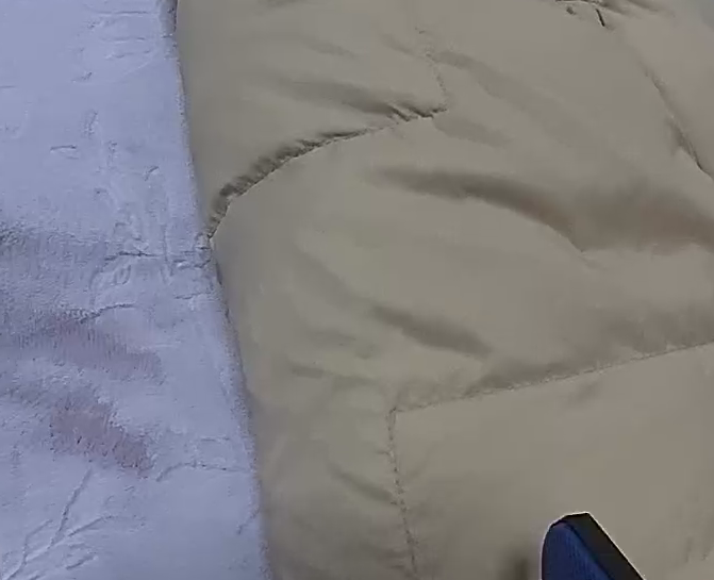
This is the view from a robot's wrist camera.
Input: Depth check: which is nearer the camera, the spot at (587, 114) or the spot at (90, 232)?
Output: spot at (587, 114)
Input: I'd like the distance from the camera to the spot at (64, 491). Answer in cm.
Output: 20.0
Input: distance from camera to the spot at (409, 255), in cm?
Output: 15.9
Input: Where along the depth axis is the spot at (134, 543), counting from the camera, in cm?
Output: 19.7
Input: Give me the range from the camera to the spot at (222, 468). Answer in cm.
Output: 21.8
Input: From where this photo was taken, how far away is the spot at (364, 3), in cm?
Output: 18.4
